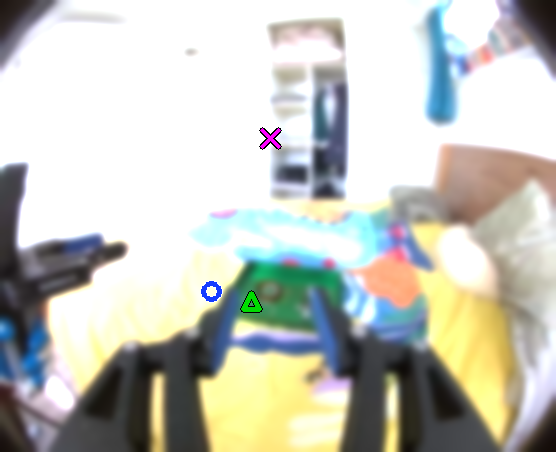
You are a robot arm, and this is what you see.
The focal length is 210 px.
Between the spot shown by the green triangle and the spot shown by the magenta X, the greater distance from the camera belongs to the spot shown by the magenta X.
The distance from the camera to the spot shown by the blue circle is 0.59 meters.
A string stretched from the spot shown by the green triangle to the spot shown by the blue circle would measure 0.13 meters.
